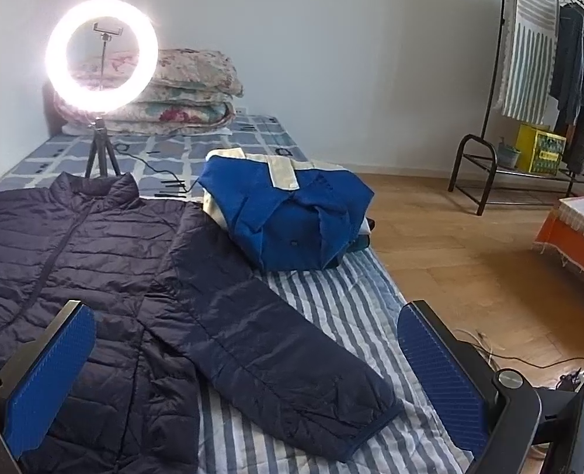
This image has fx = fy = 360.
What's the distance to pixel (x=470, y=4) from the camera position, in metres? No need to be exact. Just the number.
1.7
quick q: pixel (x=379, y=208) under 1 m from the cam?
No.
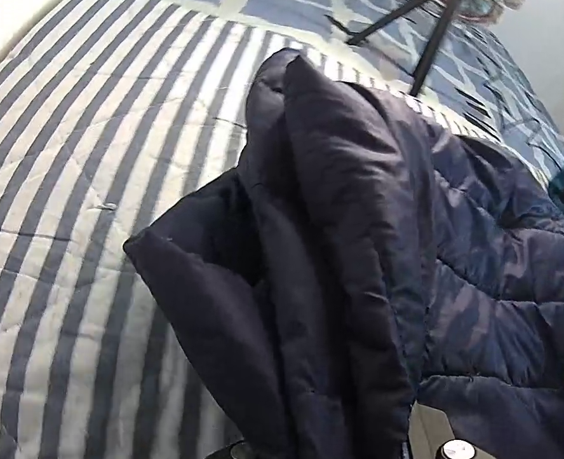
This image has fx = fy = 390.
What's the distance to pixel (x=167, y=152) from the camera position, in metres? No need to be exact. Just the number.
0.3
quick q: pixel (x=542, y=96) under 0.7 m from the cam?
No.
